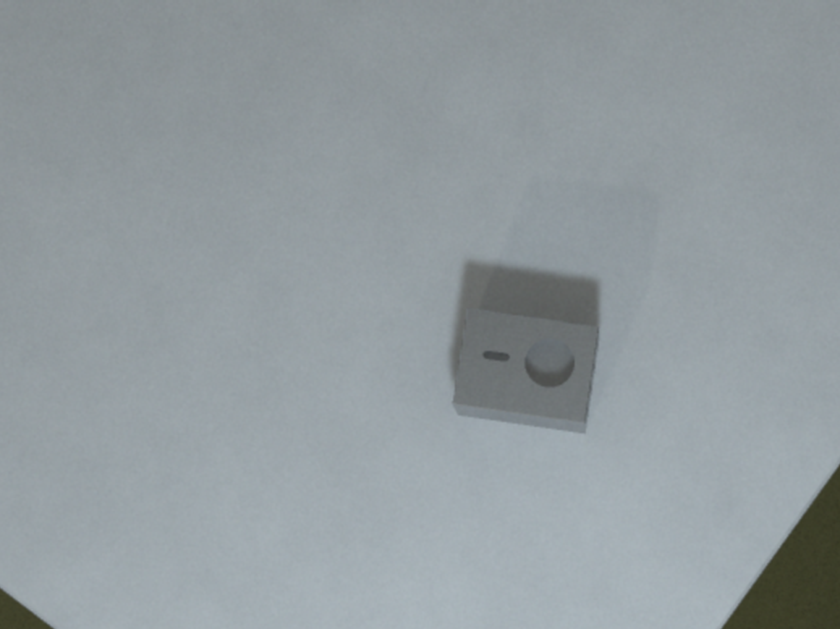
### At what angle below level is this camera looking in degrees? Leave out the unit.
79

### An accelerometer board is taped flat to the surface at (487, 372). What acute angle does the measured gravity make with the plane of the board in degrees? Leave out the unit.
90

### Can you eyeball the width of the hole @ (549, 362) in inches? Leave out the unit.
1.0

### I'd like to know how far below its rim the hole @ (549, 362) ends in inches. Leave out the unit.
0.5

